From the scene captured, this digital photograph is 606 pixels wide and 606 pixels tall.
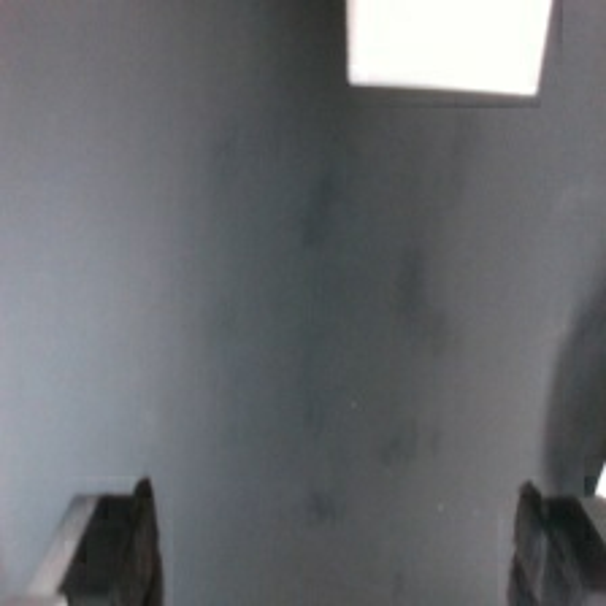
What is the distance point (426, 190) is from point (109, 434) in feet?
0.387

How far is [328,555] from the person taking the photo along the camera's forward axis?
16.4 centimetres

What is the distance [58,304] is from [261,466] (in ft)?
0.244

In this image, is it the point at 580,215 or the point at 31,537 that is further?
the point at 31,537

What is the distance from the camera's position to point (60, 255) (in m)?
0.136

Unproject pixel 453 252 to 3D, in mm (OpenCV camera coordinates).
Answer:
(44, -8, 129)

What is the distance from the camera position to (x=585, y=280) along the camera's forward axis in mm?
130

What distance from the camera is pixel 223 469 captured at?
0.155 m

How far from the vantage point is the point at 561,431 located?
0.145 metres

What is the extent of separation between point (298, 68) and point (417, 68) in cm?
3.2

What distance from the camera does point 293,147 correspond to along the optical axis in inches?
4.86

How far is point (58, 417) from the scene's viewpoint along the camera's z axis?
0.153 metres

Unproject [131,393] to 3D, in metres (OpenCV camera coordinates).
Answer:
(-0.061, 0.019, 0.149)

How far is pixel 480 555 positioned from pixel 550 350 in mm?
53

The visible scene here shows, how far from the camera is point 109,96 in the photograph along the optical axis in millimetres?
122

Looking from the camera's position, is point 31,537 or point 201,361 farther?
point 31,537

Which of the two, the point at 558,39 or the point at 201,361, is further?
the point at 201,361

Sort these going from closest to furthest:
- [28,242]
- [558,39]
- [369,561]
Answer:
[558,39] < [28,242] < [369,561]

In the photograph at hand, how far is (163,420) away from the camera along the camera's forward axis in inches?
5.94

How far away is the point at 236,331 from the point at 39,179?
0.065m

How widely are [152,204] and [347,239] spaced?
0.060 meters

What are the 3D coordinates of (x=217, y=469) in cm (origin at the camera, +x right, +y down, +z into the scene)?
(-3.3, 3.5, 15.6)

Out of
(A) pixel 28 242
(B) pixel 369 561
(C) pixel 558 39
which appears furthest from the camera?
(B) pixel 369 561
